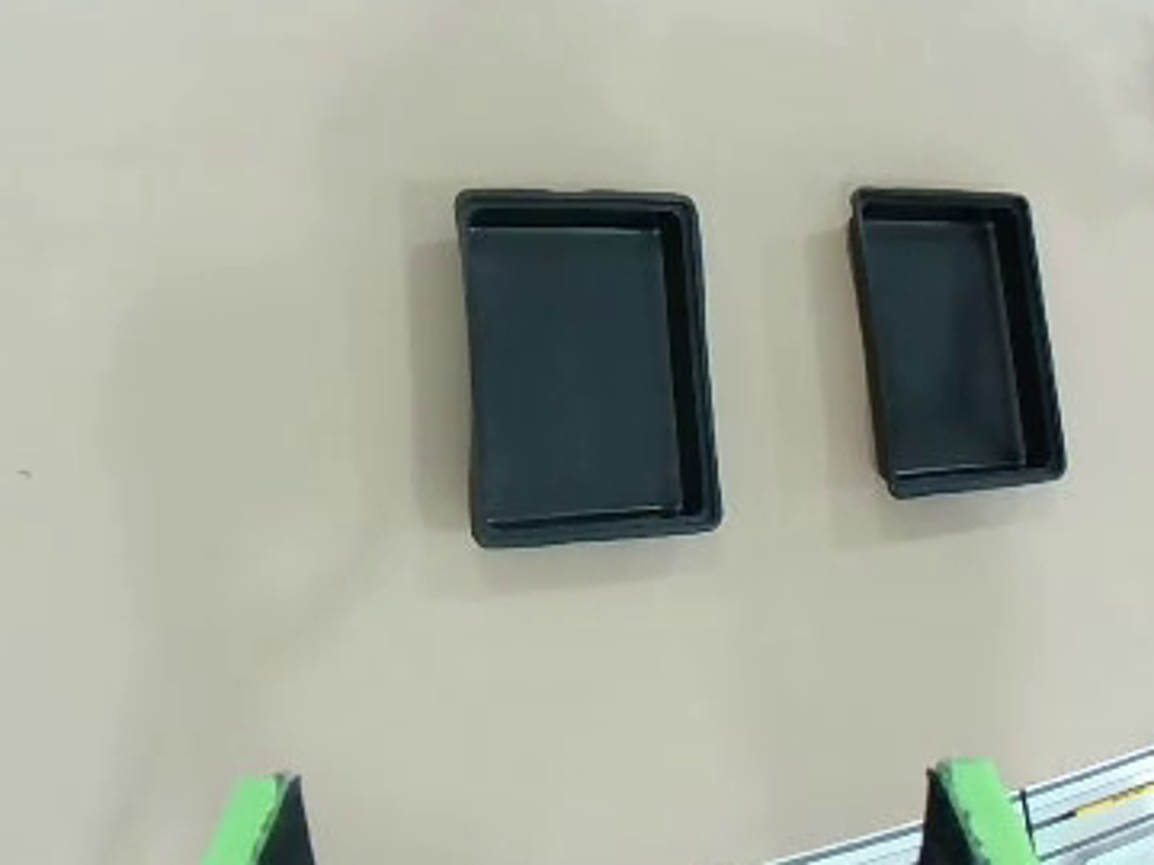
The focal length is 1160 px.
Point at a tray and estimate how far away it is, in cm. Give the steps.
Location: (585, 280)
Opposite edges: (580, 194), (597, 540)
Apparent size = sqrt((597 - 580)**2 + (540 - 194)**2) = 346 px
True size ~ 18.9 cm
Depth = focal length * true size / apparent size = 1160 * 18.9 / 346 = 63.4 cm
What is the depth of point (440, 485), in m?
0.615
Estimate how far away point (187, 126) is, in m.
0.586
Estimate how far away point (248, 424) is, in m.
0.585
